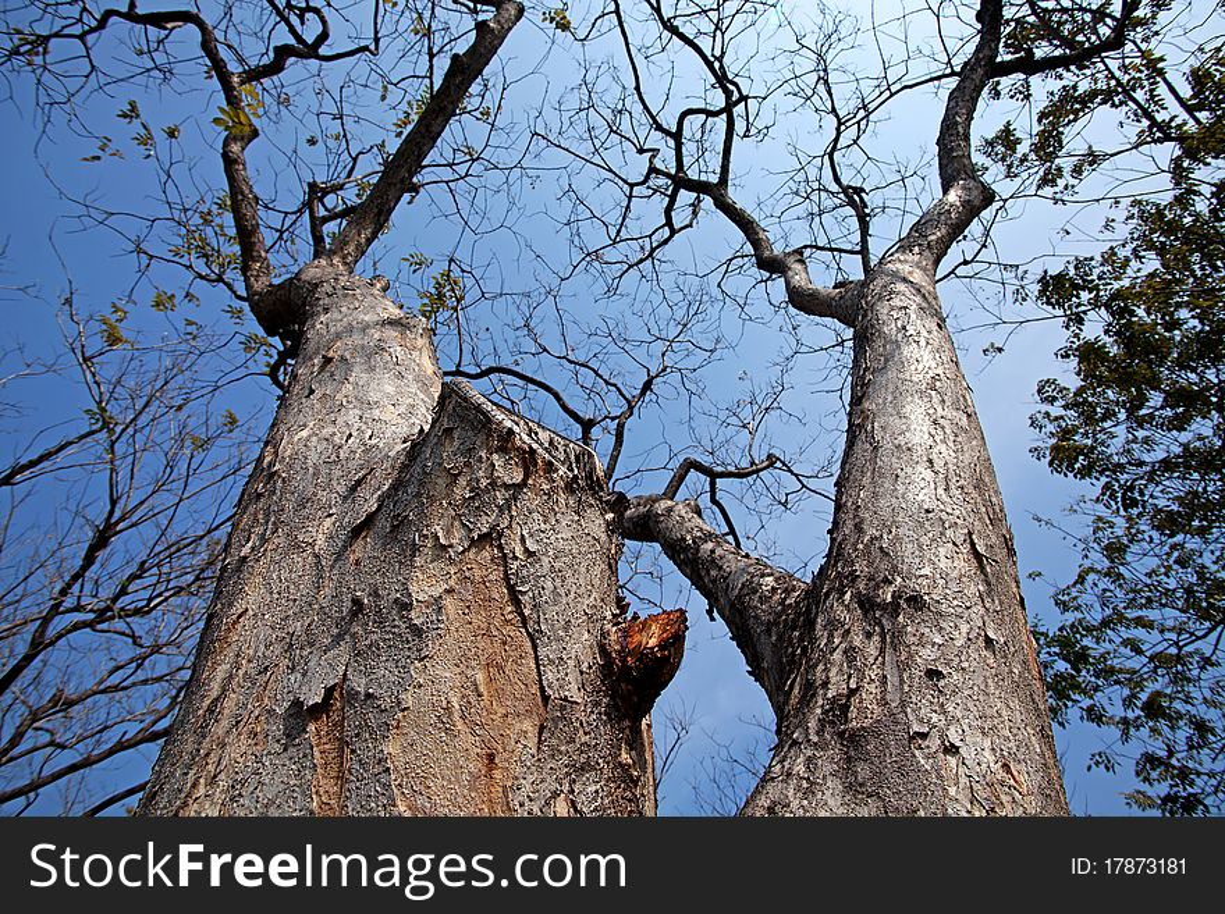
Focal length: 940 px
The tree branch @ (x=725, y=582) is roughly 0.19 m across.
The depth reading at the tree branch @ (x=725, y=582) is 2.95 m.
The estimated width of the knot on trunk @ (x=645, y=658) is 0.14 m.
